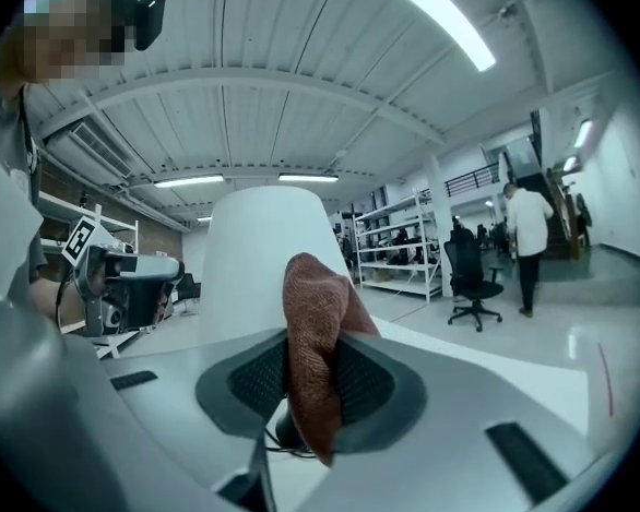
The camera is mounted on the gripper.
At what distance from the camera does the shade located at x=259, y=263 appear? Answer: 13.7 centimetres
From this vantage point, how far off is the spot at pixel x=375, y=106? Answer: 151.6 centimetres
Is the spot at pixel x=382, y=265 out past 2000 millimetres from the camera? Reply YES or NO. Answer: YES
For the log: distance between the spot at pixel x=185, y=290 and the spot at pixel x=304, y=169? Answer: 383.7 centimetres
